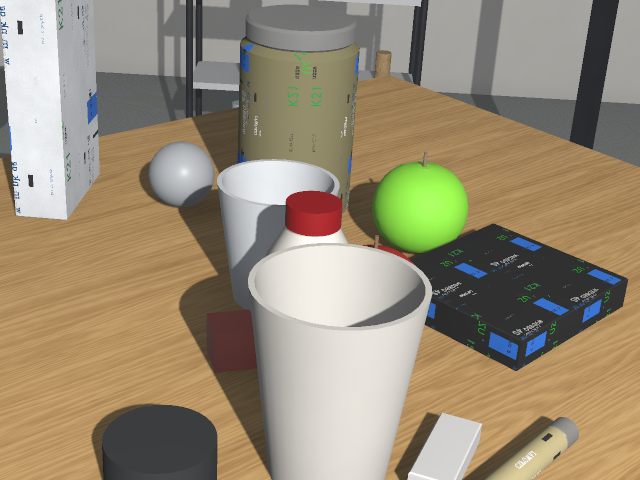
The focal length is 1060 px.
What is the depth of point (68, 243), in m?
0.735
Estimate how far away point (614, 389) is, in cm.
60.6
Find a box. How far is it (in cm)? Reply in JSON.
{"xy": [514, 294], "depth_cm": 65.6}
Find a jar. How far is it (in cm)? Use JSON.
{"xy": [299, 88], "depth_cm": 72.5}
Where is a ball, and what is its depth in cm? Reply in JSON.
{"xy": [181, 174], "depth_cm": 76.9}
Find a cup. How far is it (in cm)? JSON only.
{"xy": [334, 369], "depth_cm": 45.6}
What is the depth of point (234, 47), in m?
3.069
